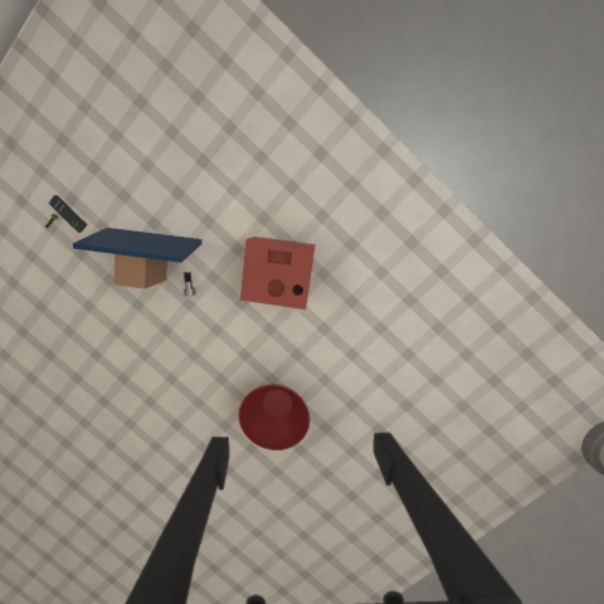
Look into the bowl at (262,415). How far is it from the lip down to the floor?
0.05 m
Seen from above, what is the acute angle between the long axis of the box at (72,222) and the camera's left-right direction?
46 degrees
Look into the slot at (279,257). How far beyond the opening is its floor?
0.01 m
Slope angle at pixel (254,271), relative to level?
0 degrees
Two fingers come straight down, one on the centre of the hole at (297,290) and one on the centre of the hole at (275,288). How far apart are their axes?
0.03 m
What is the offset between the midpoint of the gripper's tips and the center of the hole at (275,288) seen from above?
0.05 m
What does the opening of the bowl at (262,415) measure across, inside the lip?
0.10 m
